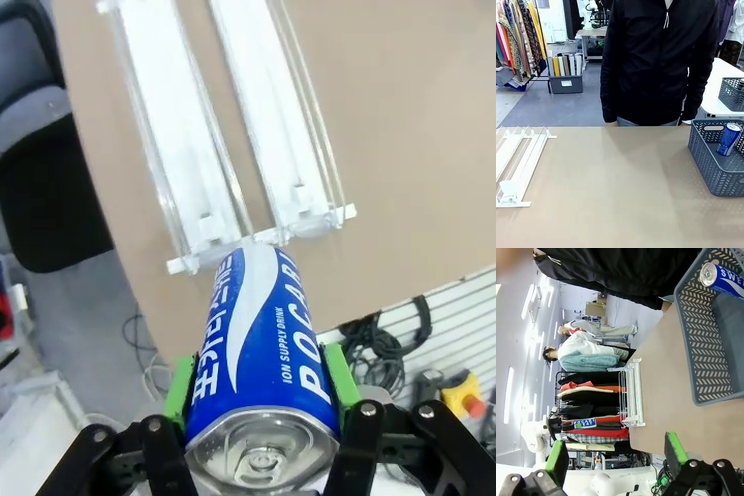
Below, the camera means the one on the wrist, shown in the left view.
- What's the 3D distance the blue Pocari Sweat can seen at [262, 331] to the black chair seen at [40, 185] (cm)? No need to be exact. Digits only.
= 99
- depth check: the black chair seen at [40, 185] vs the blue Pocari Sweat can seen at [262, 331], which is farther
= black chair
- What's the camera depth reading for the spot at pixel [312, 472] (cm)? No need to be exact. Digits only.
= 10
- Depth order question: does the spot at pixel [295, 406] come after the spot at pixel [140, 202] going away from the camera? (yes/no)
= No
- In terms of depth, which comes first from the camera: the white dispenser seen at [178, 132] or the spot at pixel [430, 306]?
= white dispenser seen at [178, 132]
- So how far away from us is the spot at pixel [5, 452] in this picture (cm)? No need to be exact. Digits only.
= 107
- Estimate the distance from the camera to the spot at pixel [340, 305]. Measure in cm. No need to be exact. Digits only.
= 50
